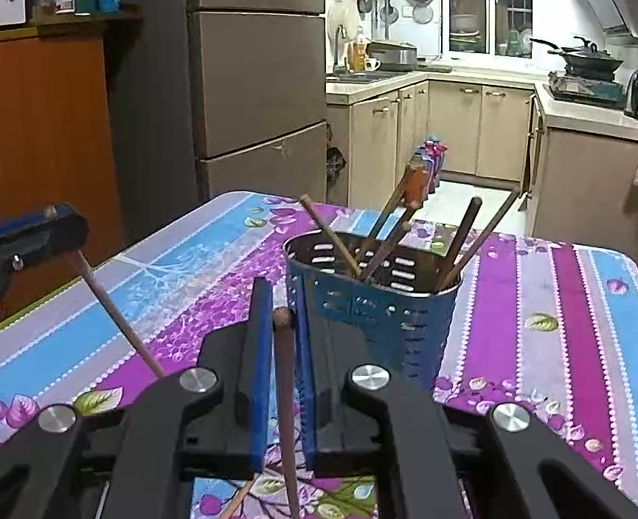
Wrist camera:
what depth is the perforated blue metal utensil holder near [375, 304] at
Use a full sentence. The perforated blue metal utensil holder near [375, 304] is at a depth of 34.5 cm.
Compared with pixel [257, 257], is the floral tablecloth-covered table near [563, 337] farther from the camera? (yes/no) no
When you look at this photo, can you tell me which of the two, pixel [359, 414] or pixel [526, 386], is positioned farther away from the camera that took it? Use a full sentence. Of pixel [359, 414] and pixel [526, 386], the one farther from the camera is pixel [526, 386].
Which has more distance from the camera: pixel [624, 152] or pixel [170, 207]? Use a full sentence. Of the pair pixel [170, 207] and pixel [624, 152], the one farther out is pixel [624, 152].
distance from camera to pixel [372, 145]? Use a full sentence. The camera sees pixel [372, 145] at a depth of 212.5 cm.
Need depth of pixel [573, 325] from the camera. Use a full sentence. From the viewpoint of this photo, pixel [573, 325] is 49.6 cm away.
